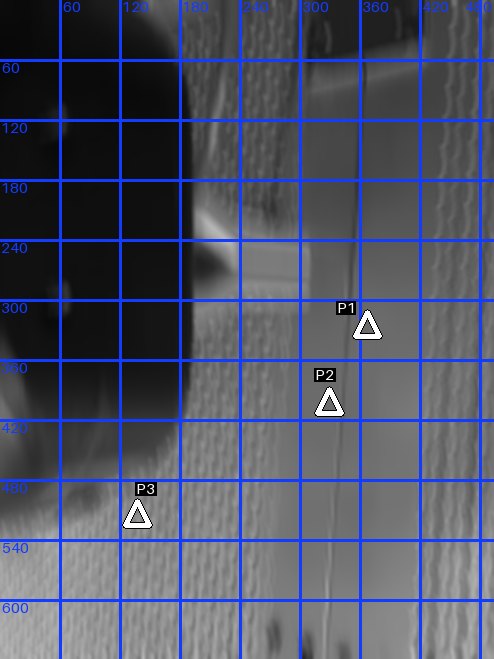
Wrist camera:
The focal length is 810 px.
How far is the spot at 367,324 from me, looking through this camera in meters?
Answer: 0.560 meters
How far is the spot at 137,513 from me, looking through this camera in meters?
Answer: 0.702 meters
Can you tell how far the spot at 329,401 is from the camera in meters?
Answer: 0.576 meters
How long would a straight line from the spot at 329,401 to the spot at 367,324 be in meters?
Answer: 0.062 meters
